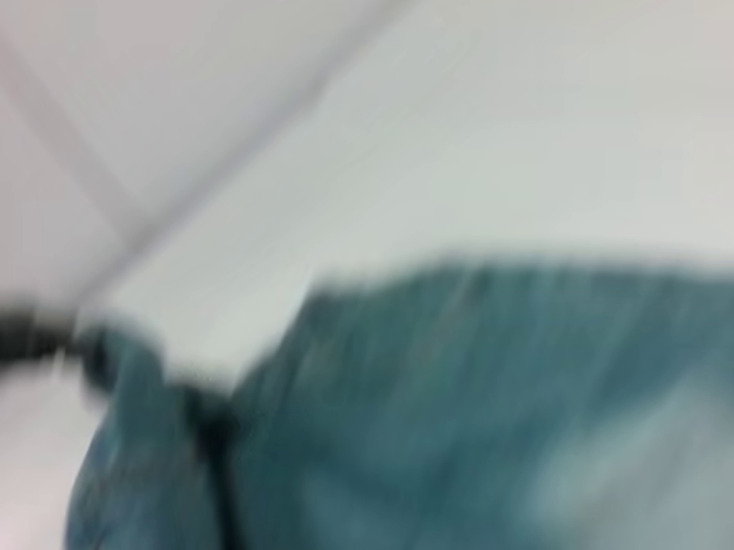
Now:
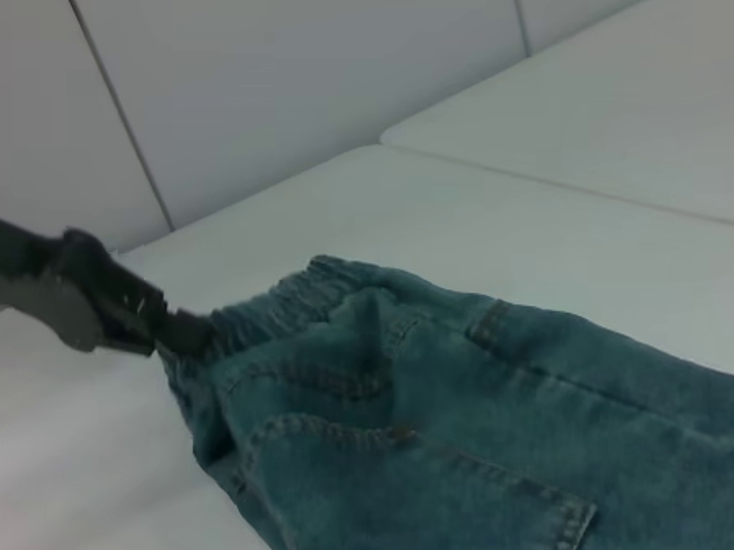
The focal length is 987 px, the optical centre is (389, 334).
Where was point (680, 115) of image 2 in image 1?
[567, 48]
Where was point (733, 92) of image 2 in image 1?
[609, 13]
